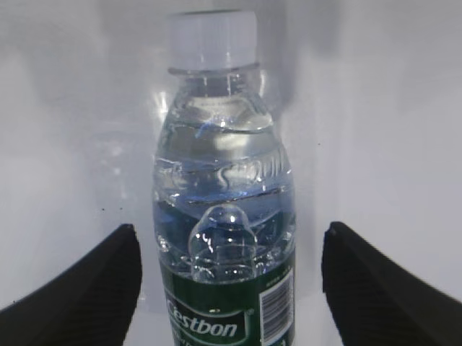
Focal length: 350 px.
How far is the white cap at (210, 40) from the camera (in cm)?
15.5
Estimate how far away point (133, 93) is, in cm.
16.4
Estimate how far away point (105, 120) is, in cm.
16.9
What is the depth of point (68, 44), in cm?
15.5
